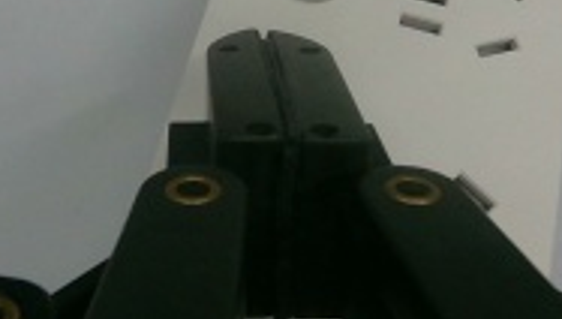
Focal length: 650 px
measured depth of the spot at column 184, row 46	0.150 m
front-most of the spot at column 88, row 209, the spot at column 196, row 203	the spot at column 196, row 203
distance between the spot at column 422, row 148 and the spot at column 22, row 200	0.083 m
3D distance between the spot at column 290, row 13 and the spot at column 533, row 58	0.046 m
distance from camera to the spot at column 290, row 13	0.124 m
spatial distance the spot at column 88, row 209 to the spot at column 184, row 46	0.044 m
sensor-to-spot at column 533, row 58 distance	0.125 m
